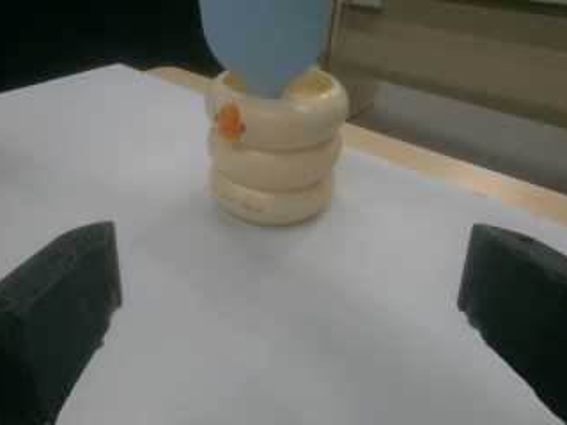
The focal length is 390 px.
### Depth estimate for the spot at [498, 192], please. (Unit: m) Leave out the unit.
0.402

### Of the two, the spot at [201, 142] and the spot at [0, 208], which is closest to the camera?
spot at [0, 208]

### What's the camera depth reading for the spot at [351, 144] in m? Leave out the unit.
0.464

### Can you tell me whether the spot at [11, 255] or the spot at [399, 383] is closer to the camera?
spot at [399, 383]

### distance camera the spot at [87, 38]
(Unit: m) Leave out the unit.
1.141

